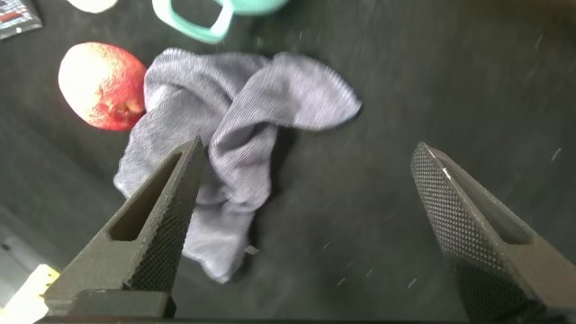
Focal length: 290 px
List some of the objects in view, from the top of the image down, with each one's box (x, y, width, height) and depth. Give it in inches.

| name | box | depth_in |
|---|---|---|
| red apple | [58, 42, 88, 88] | 8.9 |
| gray cloth | [114, 49, 247, 234] | 8.2 |
| yellow object | [0, 265, 59, 59] | 16.3 |

